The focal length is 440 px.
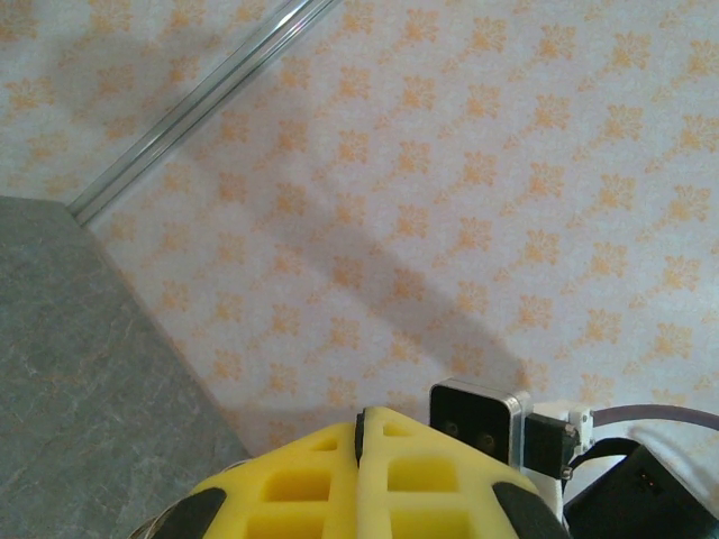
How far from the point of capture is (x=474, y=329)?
0.65 m

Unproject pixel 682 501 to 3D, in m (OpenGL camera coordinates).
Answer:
(0.153, -0.108, -0.205)

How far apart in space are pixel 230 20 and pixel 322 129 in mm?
186

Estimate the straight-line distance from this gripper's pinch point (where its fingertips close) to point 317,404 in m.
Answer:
0.63

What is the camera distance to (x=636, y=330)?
0.62 metres

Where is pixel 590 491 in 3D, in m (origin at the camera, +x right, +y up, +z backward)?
(0.127, -0.119, -0.236)

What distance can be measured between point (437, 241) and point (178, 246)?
410 millimetres

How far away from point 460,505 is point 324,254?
2.043ft

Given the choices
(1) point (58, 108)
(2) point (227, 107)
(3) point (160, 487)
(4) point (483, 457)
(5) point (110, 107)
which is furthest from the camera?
(2) point (227, 107)

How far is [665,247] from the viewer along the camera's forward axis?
0.60m

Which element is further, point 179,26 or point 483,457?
point 179,26

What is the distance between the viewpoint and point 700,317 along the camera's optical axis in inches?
23.85

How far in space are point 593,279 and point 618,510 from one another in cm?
46.8

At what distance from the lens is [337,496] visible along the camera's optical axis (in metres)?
0.06

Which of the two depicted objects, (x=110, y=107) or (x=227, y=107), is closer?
(x=110, y=107)

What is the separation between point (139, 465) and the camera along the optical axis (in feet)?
1.59

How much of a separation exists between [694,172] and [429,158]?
356 millimetres

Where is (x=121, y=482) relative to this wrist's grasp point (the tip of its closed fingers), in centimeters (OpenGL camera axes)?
(-24.2, -18.5, -36.1)

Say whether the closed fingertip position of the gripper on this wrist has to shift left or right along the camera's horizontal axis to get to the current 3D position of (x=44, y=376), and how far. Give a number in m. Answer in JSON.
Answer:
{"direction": "left", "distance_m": 0.326}

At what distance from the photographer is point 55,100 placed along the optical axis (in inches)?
20.05

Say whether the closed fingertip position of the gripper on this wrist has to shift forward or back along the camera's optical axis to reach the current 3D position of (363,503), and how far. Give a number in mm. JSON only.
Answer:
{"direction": "back", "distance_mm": 35}

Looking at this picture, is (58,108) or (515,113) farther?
(515,113)

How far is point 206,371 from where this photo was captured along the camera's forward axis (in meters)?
0.72

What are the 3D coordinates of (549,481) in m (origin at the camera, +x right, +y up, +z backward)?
(0.083, -0.089, -0.186)

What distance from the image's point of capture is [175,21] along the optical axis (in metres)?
0.53

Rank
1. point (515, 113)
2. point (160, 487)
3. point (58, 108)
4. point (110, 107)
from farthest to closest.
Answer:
1. point (515, 113)
2. point (110, 107)
3. point (58, 108)
4. point (160, 487)

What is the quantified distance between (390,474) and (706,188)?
71.7cm
